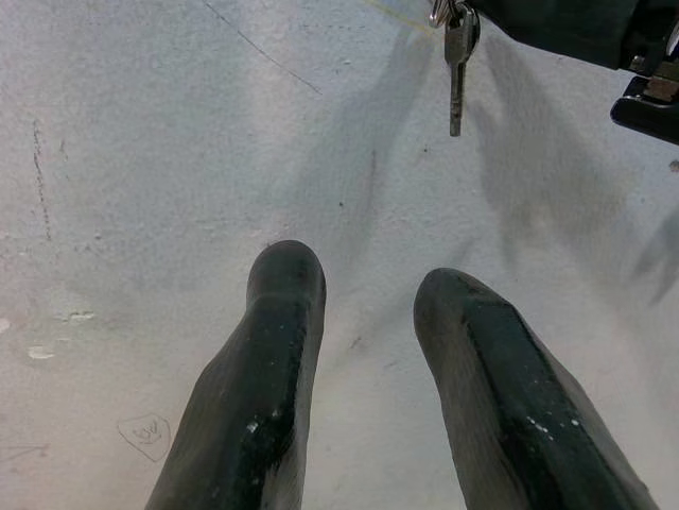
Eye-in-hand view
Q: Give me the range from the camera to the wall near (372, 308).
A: 10.4 in from the camera.
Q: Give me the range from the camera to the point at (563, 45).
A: 6.0 in from the camera.
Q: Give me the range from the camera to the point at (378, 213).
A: 9.4 in from the camera.
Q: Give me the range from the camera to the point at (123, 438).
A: 10.6 in from the camera.
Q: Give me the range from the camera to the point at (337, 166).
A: 8.8 in from the camera.
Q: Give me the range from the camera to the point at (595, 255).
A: 11.0 in from the camera.
